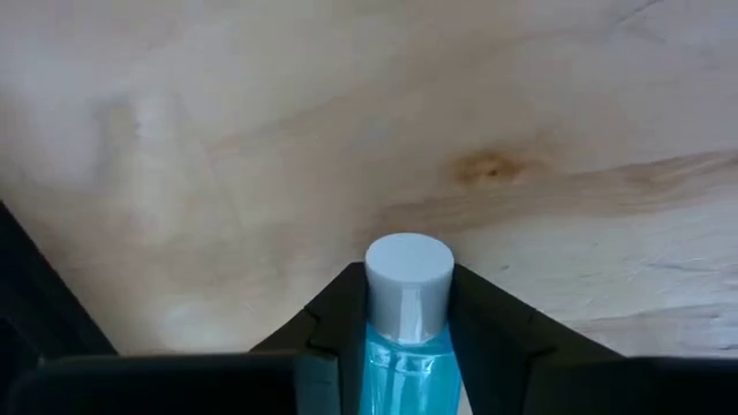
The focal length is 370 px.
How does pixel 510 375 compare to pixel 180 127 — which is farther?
pixel 180 127

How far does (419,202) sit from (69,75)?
0.094 metres

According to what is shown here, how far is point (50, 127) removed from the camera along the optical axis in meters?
0.100

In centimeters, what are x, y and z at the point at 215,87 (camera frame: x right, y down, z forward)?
(-3.8, -3.0, 9.0)

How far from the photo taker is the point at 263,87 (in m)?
0.088

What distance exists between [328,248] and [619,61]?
82 millimetres

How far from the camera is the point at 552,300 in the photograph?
0.105m

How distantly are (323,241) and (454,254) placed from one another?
37 millimetres

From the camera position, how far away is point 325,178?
9.7cm

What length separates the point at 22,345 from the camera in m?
0.130

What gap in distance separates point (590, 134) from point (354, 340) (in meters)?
0.069

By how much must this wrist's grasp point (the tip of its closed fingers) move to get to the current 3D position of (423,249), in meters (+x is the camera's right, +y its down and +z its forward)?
(0.003, -0.010, -0.016)

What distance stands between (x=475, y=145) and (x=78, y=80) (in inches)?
3.94

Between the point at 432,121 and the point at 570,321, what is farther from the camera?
the point at 570,321

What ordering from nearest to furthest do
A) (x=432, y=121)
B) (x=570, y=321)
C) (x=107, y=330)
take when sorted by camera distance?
(x=432, y=121), (x=570, y=321), (x=107, y=330)

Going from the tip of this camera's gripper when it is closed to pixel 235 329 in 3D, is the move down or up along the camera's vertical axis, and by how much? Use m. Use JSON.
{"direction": "down", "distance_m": 0.021}

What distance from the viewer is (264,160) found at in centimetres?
9.7

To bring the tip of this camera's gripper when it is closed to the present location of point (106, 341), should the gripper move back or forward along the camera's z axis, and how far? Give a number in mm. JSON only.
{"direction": "forward", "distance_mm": 27}

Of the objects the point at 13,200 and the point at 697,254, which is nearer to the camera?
the point at 697,254

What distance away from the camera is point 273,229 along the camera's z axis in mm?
106

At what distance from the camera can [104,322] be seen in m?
0.131

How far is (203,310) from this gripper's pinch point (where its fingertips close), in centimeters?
6.9

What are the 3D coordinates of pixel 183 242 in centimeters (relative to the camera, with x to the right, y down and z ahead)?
(-5.7, 1.0, 11.3)

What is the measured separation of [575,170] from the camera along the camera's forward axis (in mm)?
88

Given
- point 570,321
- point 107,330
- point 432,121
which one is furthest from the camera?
point 107,330

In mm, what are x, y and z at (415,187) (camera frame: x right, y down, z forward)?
(11, -6, 95)
